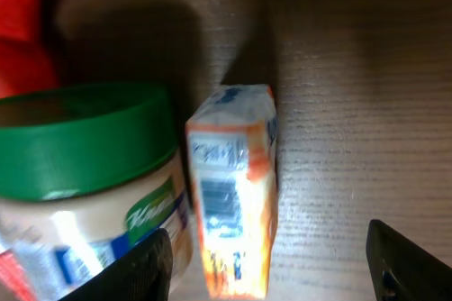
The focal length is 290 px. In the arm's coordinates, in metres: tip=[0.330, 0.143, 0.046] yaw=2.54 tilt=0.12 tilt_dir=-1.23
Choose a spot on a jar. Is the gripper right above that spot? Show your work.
Jar: pixel (79, 157)
Where the gripper would land: (263, 239)
Offset right in the picture ≈ -0.055 m
Offset up in the picture ≈ 0.031 m
Picture right, in the arm's axes = (cos(yaw), sin(yaw)) = (cos(2.54), sin(2.54)) = (-0.824, 0.566)
Picture up, in the arm's axes = (-sin(yaw), cos(yaw)) = (-0.566, -0.824)
Move = offset right × picture right + offset up × picture up = -0.055 × (-0.824, 0.566) + 0.031 × (-0.566, -0.824) = (0.028, -0.057) m
New position = tip + move = (0.330, 0.143) + (0.028, -0.057) = (0.358, 0.086) m
Length of the move = √(0.028² + (-0.057)²) = 0.064 m
Lined up (within 0.02 m)? 0.064 ≥ 0.02, so no
